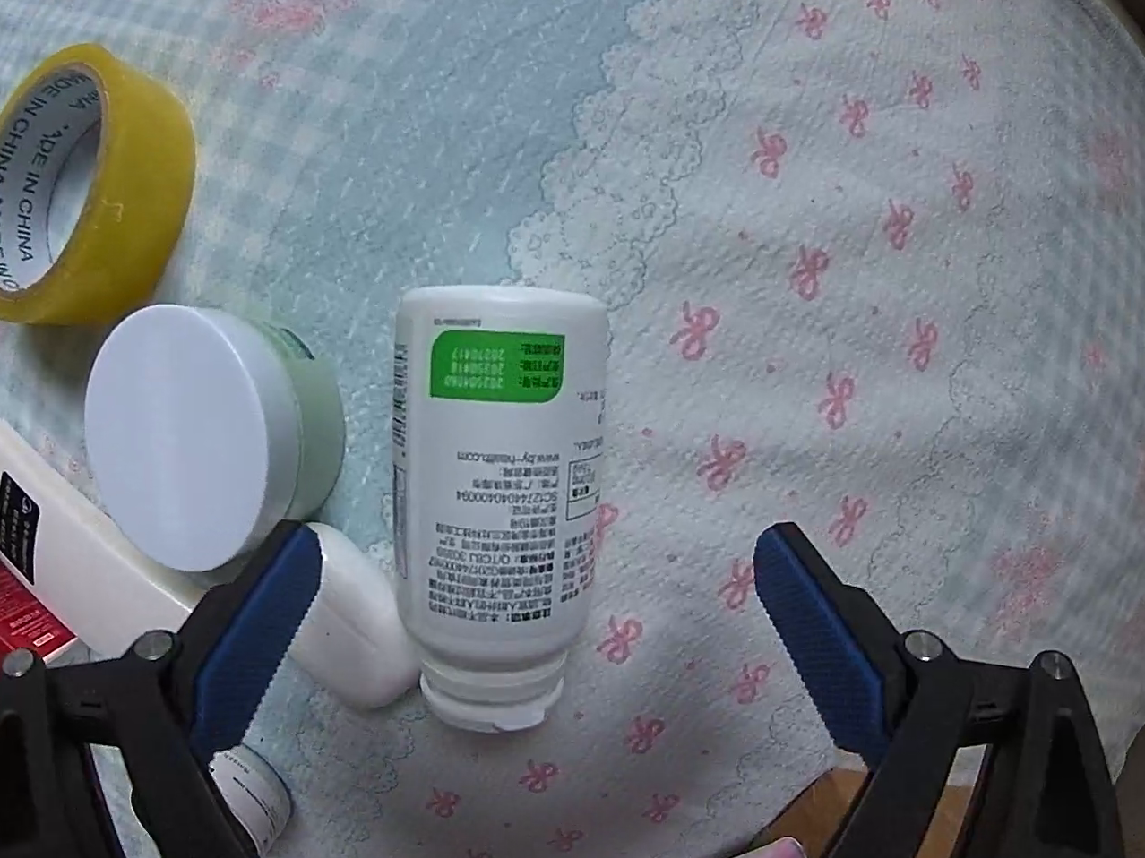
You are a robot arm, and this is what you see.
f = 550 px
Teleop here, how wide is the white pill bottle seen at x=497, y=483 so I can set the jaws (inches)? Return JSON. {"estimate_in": 1.8}
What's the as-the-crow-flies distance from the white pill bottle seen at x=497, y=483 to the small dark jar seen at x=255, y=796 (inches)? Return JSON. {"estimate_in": 6.5}
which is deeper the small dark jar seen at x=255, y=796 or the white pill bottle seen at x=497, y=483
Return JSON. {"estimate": "small dark jar"}
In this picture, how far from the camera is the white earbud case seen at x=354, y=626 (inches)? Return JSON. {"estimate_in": 5.3}
